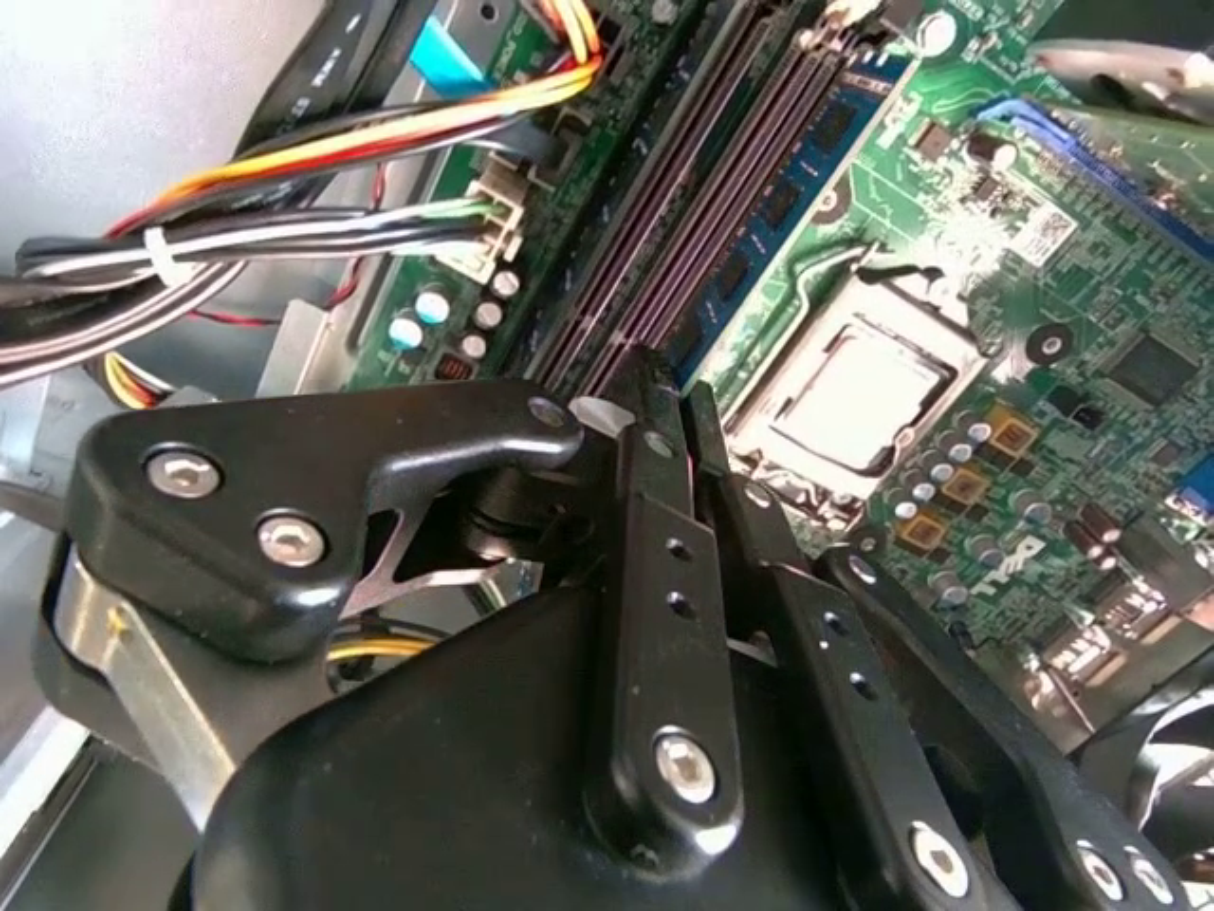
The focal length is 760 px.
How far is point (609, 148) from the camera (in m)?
0.159
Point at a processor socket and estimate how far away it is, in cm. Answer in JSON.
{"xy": [875, 371], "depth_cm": 19.2}
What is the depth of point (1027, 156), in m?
0.169
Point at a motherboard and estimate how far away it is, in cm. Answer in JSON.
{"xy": [930, 266], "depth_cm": 18.2}
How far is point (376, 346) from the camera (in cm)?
19.0
